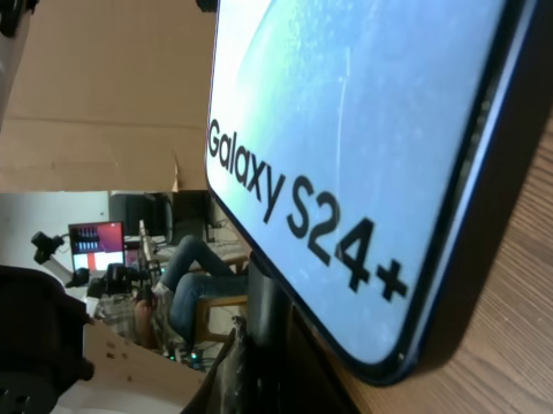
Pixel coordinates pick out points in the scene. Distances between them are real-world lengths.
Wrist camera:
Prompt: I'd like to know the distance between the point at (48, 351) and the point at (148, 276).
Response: 178.9 cm or so.

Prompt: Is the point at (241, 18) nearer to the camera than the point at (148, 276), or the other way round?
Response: Going with the point at (241, 18).

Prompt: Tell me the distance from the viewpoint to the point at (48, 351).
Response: Roughly 23.0 cm.

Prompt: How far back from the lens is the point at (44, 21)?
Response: The camera is 63.2 cm from the point at (44, 21).

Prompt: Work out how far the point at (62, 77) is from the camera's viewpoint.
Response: The depth is 67.2 cm.

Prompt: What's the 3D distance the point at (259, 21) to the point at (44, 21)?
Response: Just about 74.2 cm.

